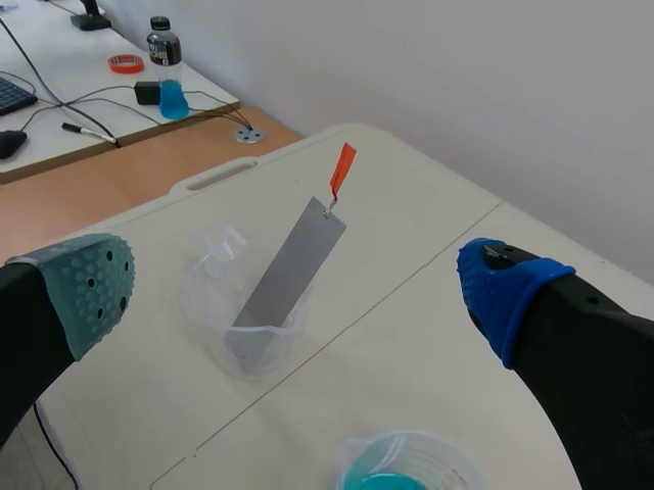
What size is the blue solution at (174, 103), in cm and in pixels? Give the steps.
True size: about 8.9 cm
Opposite edges: (174, 80), (174, 118)
Size in pixels = 118 - 80 = 38 px
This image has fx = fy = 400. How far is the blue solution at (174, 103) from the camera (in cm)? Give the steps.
Distance = focal length * true size / size in pixels = 400 * 8.9 / 38 = 93.7 cm
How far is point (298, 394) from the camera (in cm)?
32.6
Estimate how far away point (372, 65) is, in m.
0.752
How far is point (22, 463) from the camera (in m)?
0.270
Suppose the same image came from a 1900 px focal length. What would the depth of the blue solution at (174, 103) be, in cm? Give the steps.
Distance = focal length * true size / size in pixels = 1900 * 8.9 / 38 = 445.0 cm
